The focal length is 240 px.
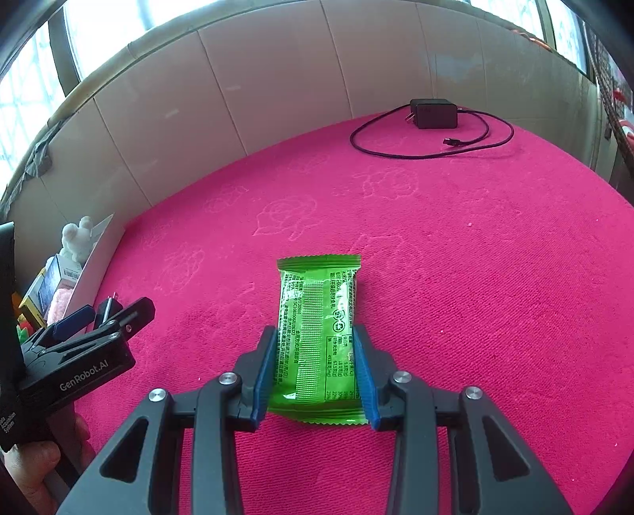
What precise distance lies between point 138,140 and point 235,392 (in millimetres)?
417

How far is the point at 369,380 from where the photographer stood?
0.243ft

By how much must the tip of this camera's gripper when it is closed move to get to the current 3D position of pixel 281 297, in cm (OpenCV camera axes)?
(-1.9, -2.1, 0.1)

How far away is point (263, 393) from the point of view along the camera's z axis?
0.251 feet

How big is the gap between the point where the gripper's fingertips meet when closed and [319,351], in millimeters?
22

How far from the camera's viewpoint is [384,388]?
7.0 centimetres

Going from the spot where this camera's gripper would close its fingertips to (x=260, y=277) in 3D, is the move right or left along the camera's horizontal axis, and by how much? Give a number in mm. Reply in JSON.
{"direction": "left", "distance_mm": 40}

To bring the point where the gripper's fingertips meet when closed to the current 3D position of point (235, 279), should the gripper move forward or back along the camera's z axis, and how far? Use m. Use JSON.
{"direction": "forward", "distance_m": 0.053}

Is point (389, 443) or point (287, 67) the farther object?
point (287, 67)

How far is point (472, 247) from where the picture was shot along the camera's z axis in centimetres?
14.3

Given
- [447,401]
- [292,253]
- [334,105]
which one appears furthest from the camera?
[334,105]

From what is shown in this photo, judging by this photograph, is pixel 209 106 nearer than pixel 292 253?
No

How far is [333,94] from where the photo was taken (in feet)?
1.101

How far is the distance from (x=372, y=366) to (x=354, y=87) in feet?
1.420

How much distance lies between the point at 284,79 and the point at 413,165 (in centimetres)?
25.3

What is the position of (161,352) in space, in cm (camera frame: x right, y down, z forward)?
(-11.7, 6.4, 15.3)

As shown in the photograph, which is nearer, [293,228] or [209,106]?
[293,228]

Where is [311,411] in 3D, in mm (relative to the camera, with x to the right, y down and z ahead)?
(-1, 64, 97)

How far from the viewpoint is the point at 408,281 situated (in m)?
0.142

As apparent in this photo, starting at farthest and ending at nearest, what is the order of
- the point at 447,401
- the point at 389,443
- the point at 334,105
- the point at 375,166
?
the point at 334,105 > the point at 375,166 > the point at 389,443 > the point at 447,401

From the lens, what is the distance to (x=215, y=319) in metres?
0.162

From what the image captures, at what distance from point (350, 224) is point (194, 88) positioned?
1.077ft

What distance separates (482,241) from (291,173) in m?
0.220

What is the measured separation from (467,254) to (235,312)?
16.4 cm

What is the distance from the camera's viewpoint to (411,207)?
0.605 ft

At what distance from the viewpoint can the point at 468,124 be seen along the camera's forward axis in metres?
0.277

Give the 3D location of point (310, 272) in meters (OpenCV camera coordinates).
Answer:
(-0.002, 0.002, 0.137)
